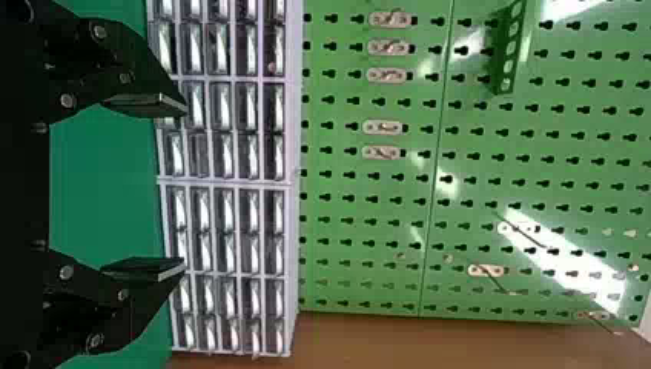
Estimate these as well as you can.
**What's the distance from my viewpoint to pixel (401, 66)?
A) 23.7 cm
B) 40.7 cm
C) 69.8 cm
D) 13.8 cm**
C

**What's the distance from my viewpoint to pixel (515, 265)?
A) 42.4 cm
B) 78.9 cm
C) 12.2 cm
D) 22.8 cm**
B

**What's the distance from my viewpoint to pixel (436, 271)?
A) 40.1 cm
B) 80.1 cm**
B

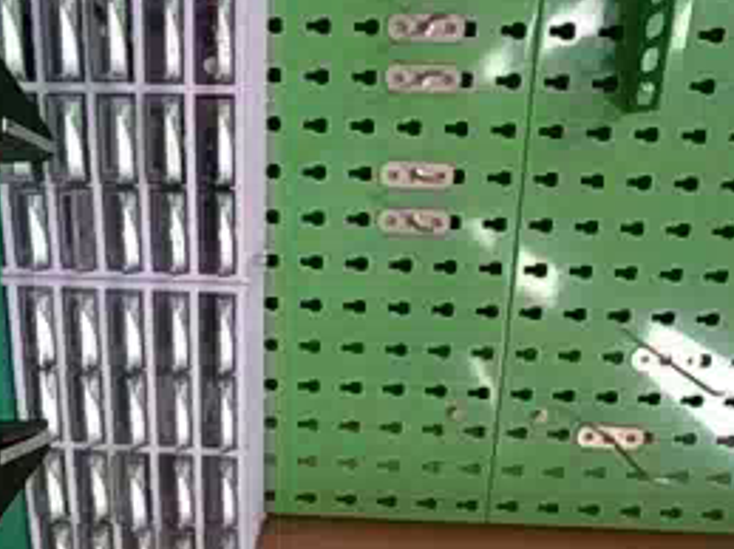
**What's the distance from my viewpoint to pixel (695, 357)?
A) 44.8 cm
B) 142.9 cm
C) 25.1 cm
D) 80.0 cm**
D

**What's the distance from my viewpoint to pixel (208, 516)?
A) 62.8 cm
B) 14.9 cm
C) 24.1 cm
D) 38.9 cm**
A

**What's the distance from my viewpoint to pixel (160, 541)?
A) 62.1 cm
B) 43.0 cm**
A

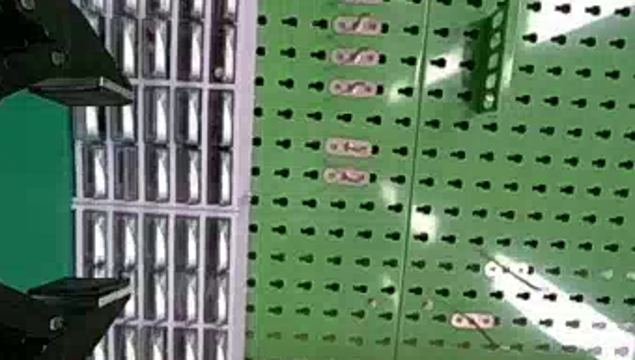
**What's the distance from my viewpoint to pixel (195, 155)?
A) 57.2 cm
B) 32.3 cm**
A

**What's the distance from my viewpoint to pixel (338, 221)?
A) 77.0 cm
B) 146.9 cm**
A

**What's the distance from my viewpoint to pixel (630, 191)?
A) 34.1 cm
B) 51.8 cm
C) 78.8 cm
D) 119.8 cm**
C

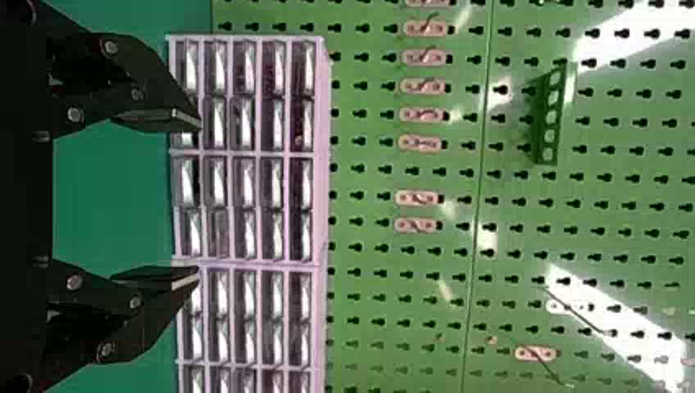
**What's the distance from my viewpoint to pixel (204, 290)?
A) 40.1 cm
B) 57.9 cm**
B

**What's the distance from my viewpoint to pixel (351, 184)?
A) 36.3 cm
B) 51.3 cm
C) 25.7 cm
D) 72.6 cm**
D

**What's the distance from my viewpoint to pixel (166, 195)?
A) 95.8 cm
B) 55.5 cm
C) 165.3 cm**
B

